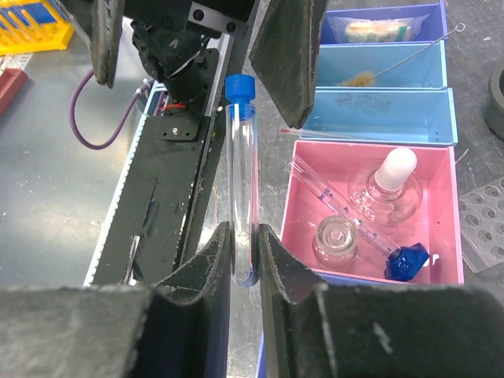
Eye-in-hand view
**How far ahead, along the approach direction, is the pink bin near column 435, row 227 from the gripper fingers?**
4.1 inches

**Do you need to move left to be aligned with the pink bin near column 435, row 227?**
no

